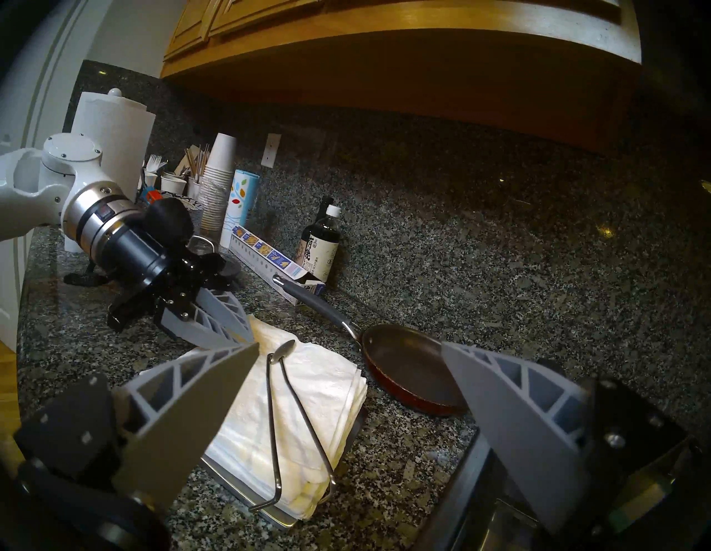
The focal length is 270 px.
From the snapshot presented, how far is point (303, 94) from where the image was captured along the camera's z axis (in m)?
0.68

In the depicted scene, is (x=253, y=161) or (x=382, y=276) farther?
(x=253, y=161)

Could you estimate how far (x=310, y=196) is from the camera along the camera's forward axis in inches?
30.15

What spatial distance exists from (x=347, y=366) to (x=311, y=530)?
0.17m

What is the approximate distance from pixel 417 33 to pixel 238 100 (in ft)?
3.06

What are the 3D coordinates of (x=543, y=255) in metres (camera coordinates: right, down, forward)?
(0.336, -0.031, 0.440)

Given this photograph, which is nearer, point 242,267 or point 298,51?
point 298,51

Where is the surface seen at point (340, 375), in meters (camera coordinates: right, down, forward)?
(-0.012, 0.115, 0.299)

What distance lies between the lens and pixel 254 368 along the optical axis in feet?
0.90

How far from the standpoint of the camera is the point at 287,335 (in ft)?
1.14

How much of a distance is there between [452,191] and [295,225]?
1.516 feet

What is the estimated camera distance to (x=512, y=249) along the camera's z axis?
0.47m

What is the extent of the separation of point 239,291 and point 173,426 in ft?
1.62

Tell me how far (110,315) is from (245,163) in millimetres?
906

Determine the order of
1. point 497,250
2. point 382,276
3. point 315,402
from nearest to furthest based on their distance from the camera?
point 315,402
point 497,250
point 382,276

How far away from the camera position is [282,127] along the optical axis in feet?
2.73

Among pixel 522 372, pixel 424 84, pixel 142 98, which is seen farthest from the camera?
pixel 142 98

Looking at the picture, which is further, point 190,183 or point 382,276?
point 190,183

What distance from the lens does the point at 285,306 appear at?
1.741 ft

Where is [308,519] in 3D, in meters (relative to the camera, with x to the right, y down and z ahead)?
(-0.034, 0.197, 0.186)

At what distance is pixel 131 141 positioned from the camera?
17.67 inches

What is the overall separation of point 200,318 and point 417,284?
0.45m

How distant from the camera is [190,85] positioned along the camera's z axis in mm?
867
